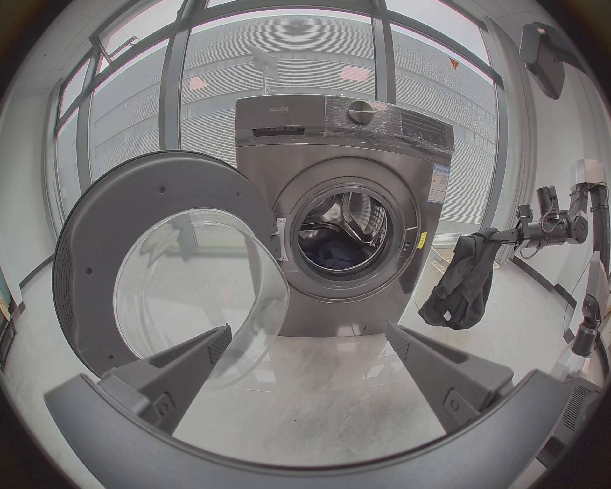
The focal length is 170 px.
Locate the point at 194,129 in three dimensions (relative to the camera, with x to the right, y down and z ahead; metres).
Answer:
(-0.798, -0.825, 0.903)

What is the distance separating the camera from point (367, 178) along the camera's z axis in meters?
0.385

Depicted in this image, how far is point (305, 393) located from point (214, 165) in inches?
26.93

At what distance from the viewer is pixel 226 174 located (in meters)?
0.236

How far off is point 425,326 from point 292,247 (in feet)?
2.596

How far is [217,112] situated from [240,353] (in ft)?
4.471

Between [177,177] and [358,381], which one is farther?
[358,381]

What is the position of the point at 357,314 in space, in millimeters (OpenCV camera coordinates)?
(198, 266, 581)

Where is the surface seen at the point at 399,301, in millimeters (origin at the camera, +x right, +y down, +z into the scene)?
(359, 220, 559)

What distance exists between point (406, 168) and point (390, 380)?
0.712 m

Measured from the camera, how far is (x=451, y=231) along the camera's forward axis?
1.318 m

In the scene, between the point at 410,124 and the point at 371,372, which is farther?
the point at 371,372

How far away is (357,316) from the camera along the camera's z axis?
587 millimetres

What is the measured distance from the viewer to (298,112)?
12.06 inches

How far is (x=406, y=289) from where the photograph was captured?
0.532 m

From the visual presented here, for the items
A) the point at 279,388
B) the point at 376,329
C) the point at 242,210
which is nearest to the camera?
the point at 242,210

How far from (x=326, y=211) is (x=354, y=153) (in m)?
0.350

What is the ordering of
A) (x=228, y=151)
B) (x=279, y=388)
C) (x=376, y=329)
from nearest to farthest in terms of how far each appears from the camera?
(x=279, y=388)
(x=376, y=329)
(x=228, y=151)

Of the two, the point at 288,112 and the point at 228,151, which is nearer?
the point at 288,112

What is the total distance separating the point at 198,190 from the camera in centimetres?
20.2

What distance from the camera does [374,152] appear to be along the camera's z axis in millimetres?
345

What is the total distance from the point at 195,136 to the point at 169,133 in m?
0.192

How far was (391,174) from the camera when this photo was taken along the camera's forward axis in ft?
1.217
